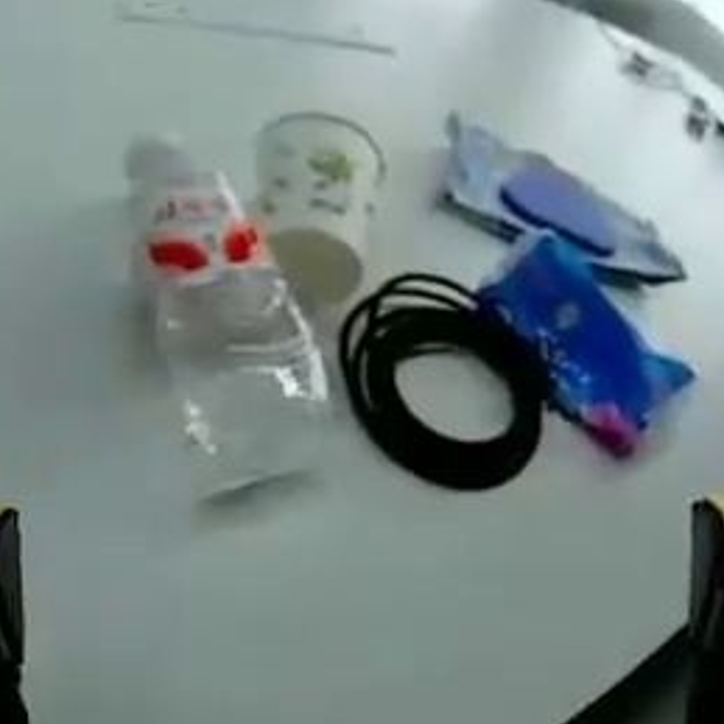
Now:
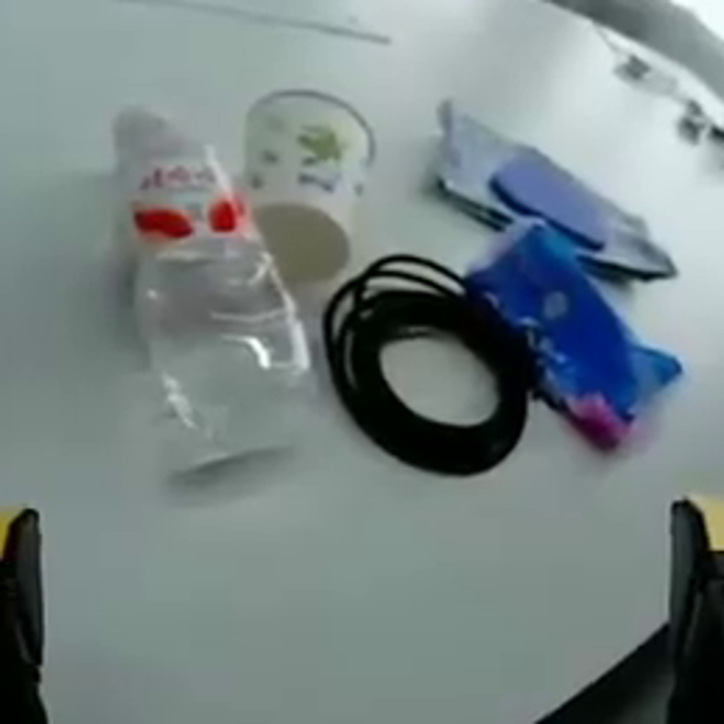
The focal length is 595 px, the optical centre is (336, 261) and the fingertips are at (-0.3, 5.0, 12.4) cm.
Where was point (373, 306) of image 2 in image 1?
[387, 324]
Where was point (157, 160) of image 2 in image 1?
[170, 190]
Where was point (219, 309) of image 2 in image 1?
[236, 341]
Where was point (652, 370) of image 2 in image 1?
[665, 377]
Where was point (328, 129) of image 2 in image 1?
[338, 152]
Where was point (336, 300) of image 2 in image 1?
[351, 320]
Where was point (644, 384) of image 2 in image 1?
[657, 391]
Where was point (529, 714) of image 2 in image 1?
out of view
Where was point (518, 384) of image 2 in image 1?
[532, 396]
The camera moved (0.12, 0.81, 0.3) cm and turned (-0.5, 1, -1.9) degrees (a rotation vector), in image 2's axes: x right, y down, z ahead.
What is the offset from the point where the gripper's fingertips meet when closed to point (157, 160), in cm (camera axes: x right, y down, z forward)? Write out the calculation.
Match in image 1: (170, 190)
Lens distortion: too large to triangulate
Depth: about 24.2 cm
Right of the camera: about -7.6 cm
Down from the camera: about -4.3 cm
Offset = (right, down, depth) - fingertips = (-7.6, -4.3, 24.2) - (-0.3, 5.0, 12.4) = (-7.3, -9.3, 11.8) cm
Between the fingers? no
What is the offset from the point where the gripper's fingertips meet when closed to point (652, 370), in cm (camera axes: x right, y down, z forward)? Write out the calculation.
Match in image 1: (665, 377)
Lens distortion: too large to triangulate
Depth: about 30.3 cm
Right of the camera: about 18.2 cm
Down from the camera: about 6.2 cm
Offset = (right, down, depth) - fingertips = (18.2, 6.2, 30.3) - (-0.3, 5.0, 12.4) = (18.5, 1.2, 17.9) cm
Between the fingers? no
